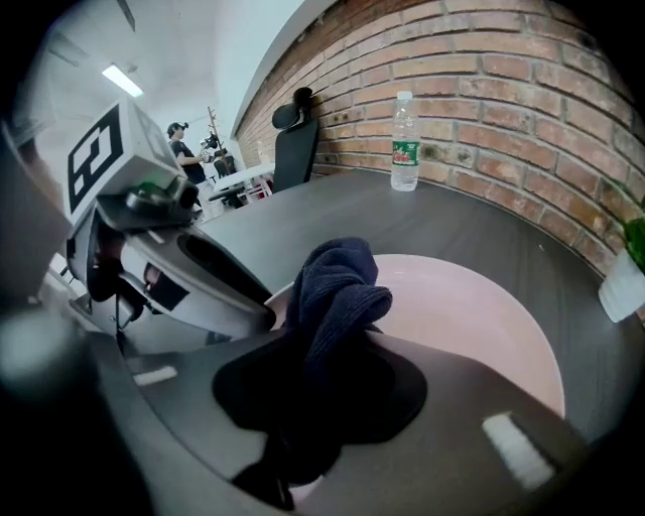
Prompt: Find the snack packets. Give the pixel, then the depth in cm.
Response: I can't see the snack packets here.

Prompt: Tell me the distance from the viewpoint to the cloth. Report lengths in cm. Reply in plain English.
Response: The camera's distance to the cloth comes out to 8.5 cm.

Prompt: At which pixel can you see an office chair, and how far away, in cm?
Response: column 296, row 141, 60.0 cm

